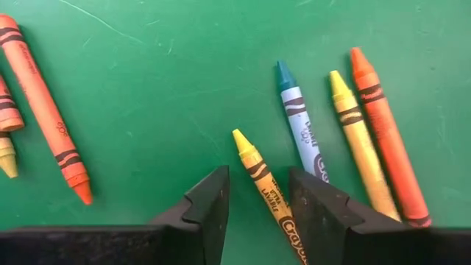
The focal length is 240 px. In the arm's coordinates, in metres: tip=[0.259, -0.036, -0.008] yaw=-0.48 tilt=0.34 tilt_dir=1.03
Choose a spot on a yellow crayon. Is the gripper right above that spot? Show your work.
Yellow crayon: at (259, 180)
Spot straight below the gripper: (259, 176)
Error right in the image ≈ 0.000 m
Error up in the image ≈ -0.001 m
Image right, in the arm's axes = (cos(yaw), sin(yaw)) = (cos(-0.48), sin(-0.48)) = (0.887, -0.462)
Image up, in the arm's axes = (-sin(yaw), cos(yaw)) = (0.462, 0.887)
Move = error right * image right + error up * image up = 0.000 * (0.887, -0.462) + (-0.001) * (0.462, 0.887) = (0.000, -0.001) m
New position = tip + move = (0.259, -0.036) + (0.000, -0.001) = (0.259, -0.037) m
Distance to move = sqrt(0.000^2 + (-0.001)^2) = 0.001 m
Lined up (within 0.02 m)? 0.001 < 0.02, so yes
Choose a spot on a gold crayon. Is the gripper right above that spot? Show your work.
Gold crayon: at (355, 140)
Spot straight below the gripper: (259, 176)
Error right in the image ≈ 0.041 m
Error up in the image ≈ 0.016 m
Image right, in the arm's axes = (cos(yaw), sin(yaw)) = (cos(-0.48), sin(-0.48)) = (0.887, -0.462)
Image up, in the arm's axes = (-sin(yaw), cos(yaw)) = (0.462, 0.887)
Move = error right * image right + error up * image up = 0.041 * (0.887, -0.462) + 0.016 * (0.462, 0.887) = (0.044, -0.005) m
New position = tip + move = (0.259, -0.036) + (0.044, -0.005) = (0.303, -0.041) m
Distance to move = sqrt(0.044^2 + (-0.005)^2) = 0.044 m
Lined up (within 0.02 m)? 0.044 >= 0.02, so no
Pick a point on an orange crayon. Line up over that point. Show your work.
Orange crayon: at (383, 132)
Spot straight below the gripper: (259, 176)
Error right in the image ≈ 0.054 m
Error up in the image ≈ 0.019 m
Image right, in the arm's axes = (cos(yaw), sin(yaw)) = (cos(-0.48), sin(-0.48)) = (0.887, -0.462)
Image up, in the arm's axes = (-sin(yaw), cos(yaw)) = (0.462, 0.887)
Move = error right * image right + error up * image up = 0.054 * (0.887, -0.462) + 0.019 * (0.462, 0.887) = (0.057, -0.008) m
New position = tip + move = (0.259, -0.036) + (0.057, -0.008) = (0.316, -0.044) m
Distance to move = sqrt(0.057^2 + (-0.008)^2) = 0.058 m
Already lined up (within 0.02 m)? 0.058 >= 0.02, so no
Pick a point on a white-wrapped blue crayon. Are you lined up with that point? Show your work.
White-wrapped blue crayon: at (302, 129)
Spot straight below the gripper: (259, 176)
Error right in the image ≈ 0.018 m
Error up in the image ≈ 0.021 m
Image right, in the arm's axes = (cos(yaw), sin(yaw)) = (cos(-0.48), sin(-0.48)) = (0.887, -0.462)
Image up, in the arm's axes = (-sin(yaw), cos(yaw)) = (0.462, 0.887)
Move = error right * image right + error up * image up = 0.018 * (0.887, -0.462) + 0.021 * (0.462, 0.887) = (0.026, 0.010) m
New position = tip + move = (0.259, -0.036) + (0.026, 0.010) = (0.285, -0.026) m
Distance to move = sqrt(0.026^2 + 0.010^2) = 0.028 m
Lined up (within 0.02 m)? 0.028 >= 0.02, so no
